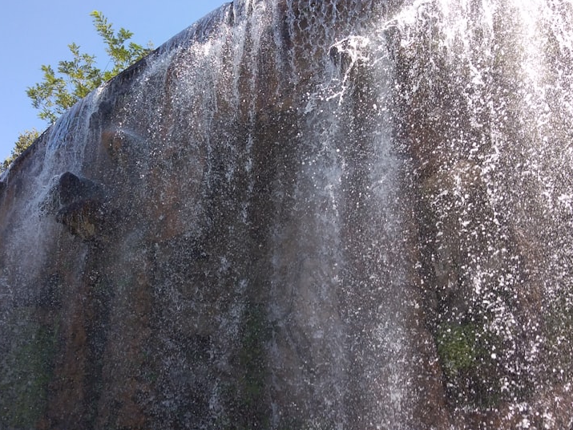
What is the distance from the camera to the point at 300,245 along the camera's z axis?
6308 mm

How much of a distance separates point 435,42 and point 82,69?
435 inches

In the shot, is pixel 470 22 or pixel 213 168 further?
pixel 213 168

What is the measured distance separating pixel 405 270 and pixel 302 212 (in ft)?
4.54

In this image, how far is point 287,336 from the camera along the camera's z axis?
6.00 metres

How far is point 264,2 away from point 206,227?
8.80 feet

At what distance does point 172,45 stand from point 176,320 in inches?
141

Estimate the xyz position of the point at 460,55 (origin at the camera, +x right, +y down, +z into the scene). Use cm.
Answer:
(161, -147, 594)

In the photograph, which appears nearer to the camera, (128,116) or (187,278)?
(187,278)

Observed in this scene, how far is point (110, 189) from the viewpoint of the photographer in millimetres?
8125

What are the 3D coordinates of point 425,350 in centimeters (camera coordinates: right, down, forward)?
(112, 110, 507)

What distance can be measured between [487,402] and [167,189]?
448 centimetres

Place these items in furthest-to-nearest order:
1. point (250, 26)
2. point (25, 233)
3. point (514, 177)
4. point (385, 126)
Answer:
point (25, 233) → point (250, 26) → point (385, 126) → point (514, 177)

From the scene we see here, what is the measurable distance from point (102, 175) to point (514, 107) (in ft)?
17.1

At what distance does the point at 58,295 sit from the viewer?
27.4 ft

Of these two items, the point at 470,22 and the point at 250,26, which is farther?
the point at 250,26

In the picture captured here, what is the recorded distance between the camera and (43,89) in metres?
15.1

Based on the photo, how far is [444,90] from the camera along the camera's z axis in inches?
234

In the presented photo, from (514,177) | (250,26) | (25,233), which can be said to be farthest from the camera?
(25,233)

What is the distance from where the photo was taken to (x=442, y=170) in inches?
223

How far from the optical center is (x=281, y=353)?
594cm

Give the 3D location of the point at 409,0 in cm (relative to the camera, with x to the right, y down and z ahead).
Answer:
(123, -215, 645)

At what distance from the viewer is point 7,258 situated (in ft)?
31.8
